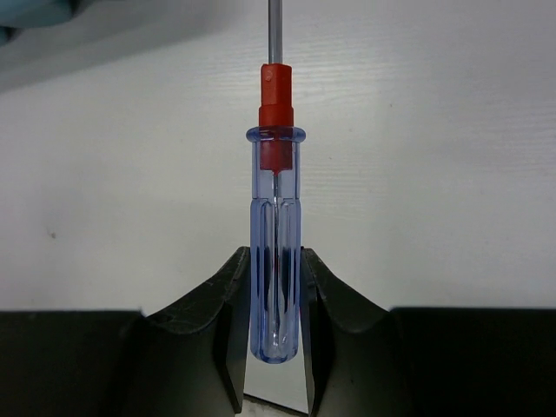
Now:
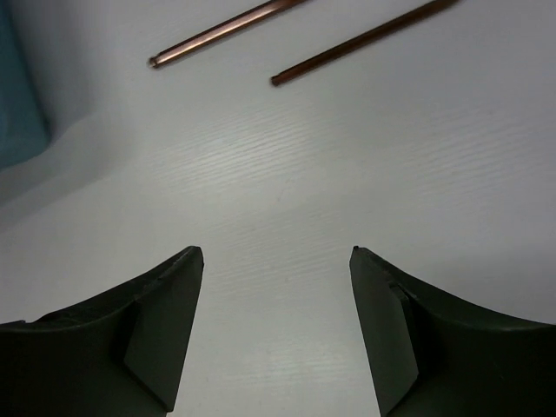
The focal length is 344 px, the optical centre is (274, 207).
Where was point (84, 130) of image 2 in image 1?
out of view
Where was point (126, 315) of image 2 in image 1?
on the gripper
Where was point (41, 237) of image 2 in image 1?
[123, 87]
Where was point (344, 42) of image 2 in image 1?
out of view
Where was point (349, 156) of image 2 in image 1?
[488, 77]
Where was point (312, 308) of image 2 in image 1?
[387, 226]
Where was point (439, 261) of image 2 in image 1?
[545, 215]
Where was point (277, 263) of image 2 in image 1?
[365, 172]
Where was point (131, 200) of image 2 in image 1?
[226, 69]
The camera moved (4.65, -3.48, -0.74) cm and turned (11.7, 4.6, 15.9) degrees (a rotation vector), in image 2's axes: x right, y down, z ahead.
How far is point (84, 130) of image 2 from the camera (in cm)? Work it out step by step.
In image 1: out of view, so can't triangulate
Depth by eye: about 35.4 cm
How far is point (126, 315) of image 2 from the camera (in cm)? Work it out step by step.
In image 1: it moves with the camera, so can't triangulate
Depth by eye: about 7.8 cm
